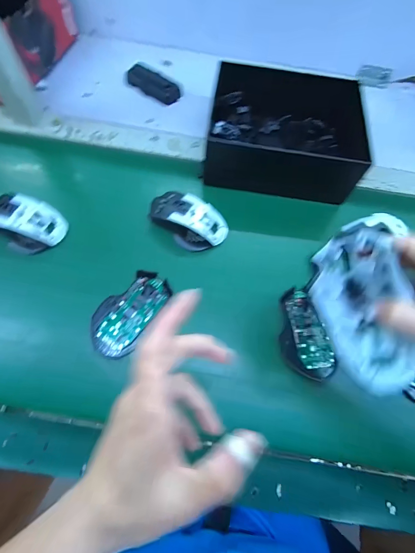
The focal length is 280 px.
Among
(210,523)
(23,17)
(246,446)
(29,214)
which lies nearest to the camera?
(246,446)

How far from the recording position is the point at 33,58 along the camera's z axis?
1.580 feet

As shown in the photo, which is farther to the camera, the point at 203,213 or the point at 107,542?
the point at 203,213

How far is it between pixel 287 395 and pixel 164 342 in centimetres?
37.0

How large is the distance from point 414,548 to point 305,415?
0.239 metres

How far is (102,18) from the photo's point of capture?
0.577 metres

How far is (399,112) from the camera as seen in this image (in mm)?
585

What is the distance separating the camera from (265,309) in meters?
0.498

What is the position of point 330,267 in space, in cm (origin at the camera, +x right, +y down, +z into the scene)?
(9.4, -0.7, 21.7)

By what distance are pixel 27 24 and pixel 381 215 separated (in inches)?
24.87

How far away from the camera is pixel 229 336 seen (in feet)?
1.653

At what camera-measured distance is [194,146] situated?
18.95 inches

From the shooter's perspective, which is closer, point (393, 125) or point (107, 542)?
point (107, 542)

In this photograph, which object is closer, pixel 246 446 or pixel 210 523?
pixel 246 446

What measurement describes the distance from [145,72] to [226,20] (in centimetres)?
39.6

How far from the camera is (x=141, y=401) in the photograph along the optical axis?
16.4 cm

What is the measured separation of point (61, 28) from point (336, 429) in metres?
0.830

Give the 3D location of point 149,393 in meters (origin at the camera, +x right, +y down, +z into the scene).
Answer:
(-0.033, 0.067, 0.164)

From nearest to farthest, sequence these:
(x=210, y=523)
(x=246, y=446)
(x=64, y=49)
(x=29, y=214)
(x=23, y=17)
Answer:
1. (x=246, y=446)
2. (x=210, y=523)
3. (x=29, y=214)
4. (x=23, y=17)
5. (x=64, y=49)

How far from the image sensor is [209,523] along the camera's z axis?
13.23 inches

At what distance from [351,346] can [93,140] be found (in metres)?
0.493

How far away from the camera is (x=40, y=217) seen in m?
0.389

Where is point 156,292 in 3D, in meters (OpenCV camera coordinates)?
(-0.066, 0.021, 0.368)
